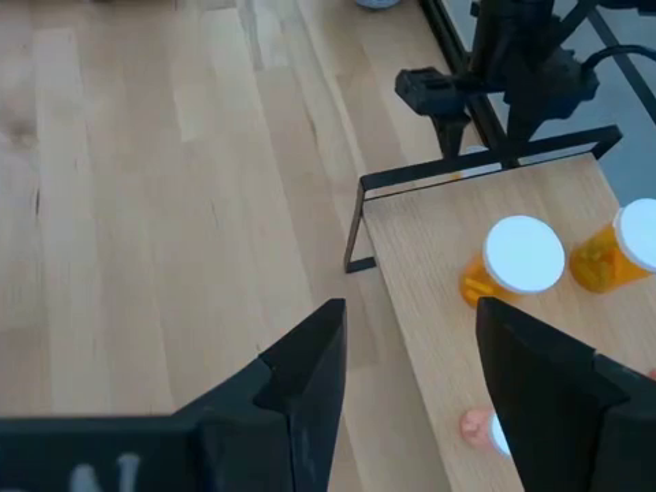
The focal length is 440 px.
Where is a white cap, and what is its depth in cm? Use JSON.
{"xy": [522, 250], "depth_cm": 24.6}
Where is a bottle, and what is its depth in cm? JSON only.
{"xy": [641, 246], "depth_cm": 26.1}
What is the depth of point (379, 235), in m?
0.307
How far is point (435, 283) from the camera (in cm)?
29.9
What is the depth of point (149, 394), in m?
0.380
